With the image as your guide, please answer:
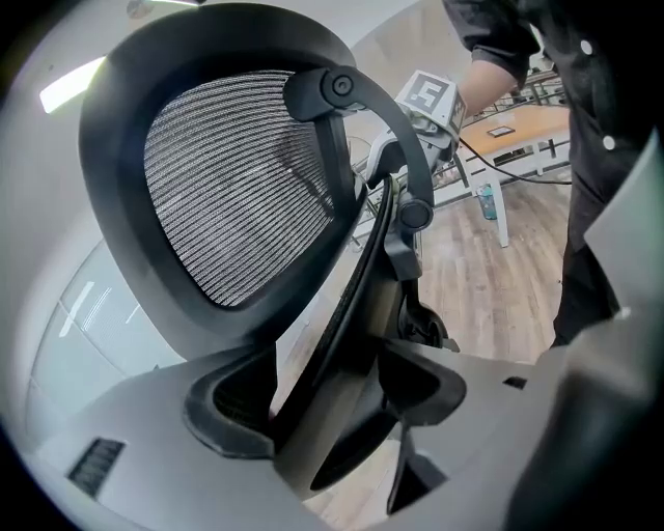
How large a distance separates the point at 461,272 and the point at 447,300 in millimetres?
255

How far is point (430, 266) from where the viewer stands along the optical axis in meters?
1.21

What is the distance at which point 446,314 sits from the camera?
85.9 cm

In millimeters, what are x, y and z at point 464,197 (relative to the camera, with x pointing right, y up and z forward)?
(1530, 783, 1415)

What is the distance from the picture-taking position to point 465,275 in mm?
925

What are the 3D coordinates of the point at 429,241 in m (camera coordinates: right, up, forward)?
(0.958, 0.236, 1.399)

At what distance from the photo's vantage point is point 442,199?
1.60 meters

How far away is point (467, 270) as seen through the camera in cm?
93.8

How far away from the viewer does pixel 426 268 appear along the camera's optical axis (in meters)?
1.21

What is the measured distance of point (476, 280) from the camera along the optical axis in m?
0.84

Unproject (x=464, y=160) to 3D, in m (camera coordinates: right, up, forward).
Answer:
(1.419, 1.129, 1.194)

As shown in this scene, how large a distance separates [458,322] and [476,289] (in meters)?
0.26

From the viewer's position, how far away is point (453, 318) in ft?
2.65

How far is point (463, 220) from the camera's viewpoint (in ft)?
4.09
